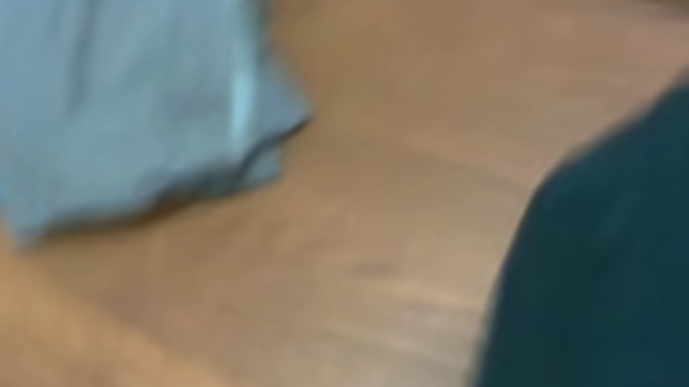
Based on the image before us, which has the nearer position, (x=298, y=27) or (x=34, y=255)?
(x=34, y=255)

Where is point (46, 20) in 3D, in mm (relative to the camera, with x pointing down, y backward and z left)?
(-127, -546, 216)

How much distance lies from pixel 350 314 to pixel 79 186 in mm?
211

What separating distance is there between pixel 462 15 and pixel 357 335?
0.863 ft

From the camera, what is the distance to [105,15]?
55.1 cm

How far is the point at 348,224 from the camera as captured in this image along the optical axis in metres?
0.563

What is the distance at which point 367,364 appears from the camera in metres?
0.514

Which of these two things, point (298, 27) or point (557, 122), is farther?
point (298, 27)

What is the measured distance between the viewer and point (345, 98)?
24.10 inches

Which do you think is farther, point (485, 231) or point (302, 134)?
point (302, 134)

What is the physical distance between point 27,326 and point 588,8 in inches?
18.88

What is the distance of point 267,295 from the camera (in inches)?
21.55

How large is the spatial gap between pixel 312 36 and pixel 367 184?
14.5 centimetres

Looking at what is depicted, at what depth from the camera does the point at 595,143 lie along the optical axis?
56.0 centimetres

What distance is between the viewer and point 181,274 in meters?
0.565

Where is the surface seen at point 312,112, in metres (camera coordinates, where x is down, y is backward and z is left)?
(-0.062, -0.612, 0.027)

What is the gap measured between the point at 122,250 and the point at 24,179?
0.303 feet

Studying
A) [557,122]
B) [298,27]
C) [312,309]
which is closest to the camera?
[312,309]

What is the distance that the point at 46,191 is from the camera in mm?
542

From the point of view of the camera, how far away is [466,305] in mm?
523

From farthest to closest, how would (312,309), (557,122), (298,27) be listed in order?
(298,27)
(557,122)
(312,309)

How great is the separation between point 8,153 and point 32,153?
0.025 meters

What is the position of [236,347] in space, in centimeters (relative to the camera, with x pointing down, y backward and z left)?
(10.8, -53.2, 7.6)
